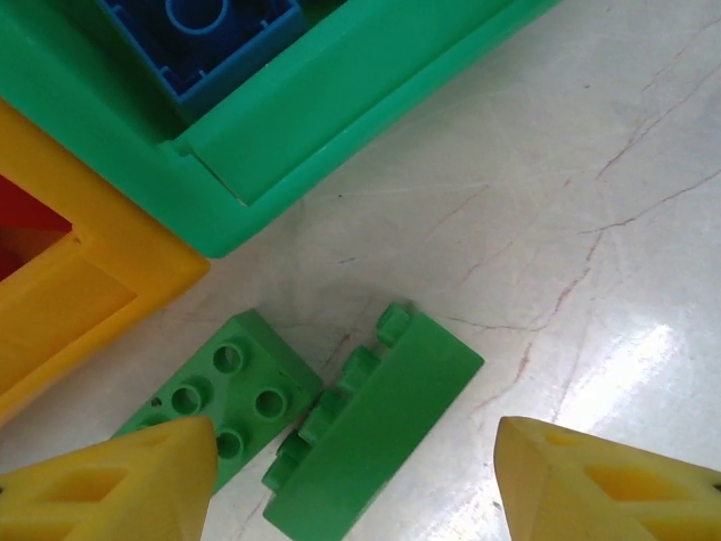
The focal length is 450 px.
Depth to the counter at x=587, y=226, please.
Estimated at 13.3 centimeters.

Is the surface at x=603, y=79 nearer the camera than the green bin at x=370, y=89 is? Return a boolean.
False

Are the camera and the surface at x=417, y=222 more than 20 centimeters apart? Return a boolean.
False

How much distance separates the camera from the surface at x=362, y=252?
The camera is 13.6 centimeters from the surface at x=362, y=252.

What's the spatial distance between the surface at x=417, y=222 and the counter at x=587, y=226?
roughly 5.0 centimeters

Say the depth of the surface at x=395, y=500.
Roughly 13.8 centimeters from the viewpoint.

